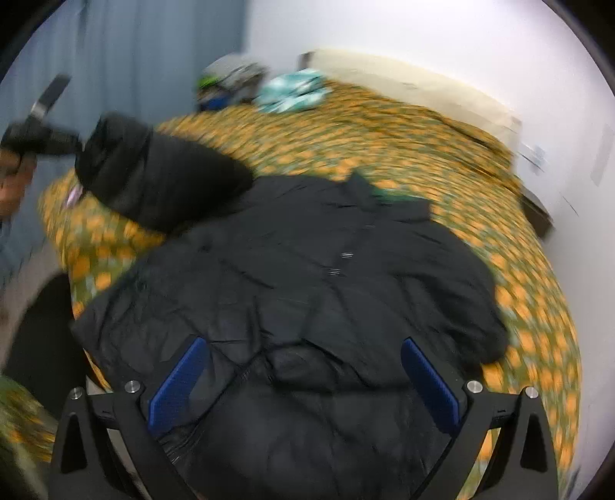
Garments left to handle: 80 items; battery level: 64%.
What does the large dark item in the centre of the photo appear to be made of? Padded fabric
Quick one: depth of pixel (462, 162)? 94.2 cm
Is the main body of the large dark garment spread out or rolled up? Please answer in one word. Spread
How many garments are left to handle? There are 80 items left to handle.
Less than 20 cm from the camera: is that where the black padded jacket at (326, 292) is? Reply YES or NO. NO
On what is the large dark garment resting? A bed with a patterned cover
